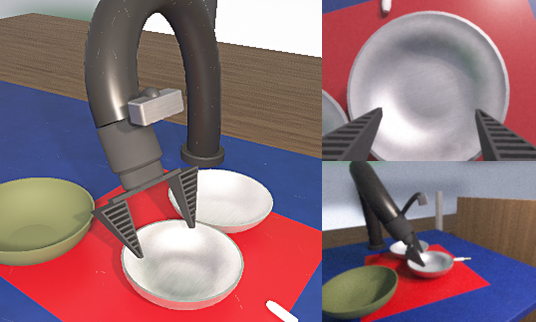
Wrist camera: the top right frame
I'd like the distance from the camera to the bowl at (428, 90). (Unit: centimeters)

Approximately 23.1 cm.

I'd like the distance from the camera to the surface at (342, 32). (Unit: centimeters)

Approximately 26.2 cm.

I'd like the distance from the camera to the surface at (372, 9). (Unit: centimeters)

Approximately 25.9 cm.

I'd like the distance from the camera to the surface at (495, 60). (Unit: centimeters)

Approximately 19.3 cm.

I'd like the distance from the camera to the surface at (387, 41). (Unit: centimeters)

Approximately 22.2 cm.

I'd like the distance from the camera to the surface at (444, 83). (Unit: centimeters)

Approximately 22.9 cm.

